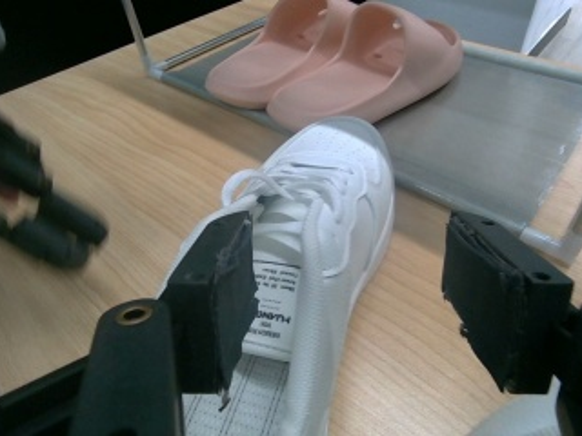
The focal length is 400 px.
- pixel column 2, row 104 camera range (meters): 0.479
- nearer of pixel column 575, row 376 and pixel column 200, row 162: pixel column 575, row 376
- farther from lens, pixel column 362, row 106 or pixel column 250, row 64: pixel column 250, row 64
- camera proximity pixel column 424, row 326 vs pixel column 162, row 108: pixel column 424, row 326
- line length pixel column 424, row 326 to pixel column 575, row 376 (meters): 0.174
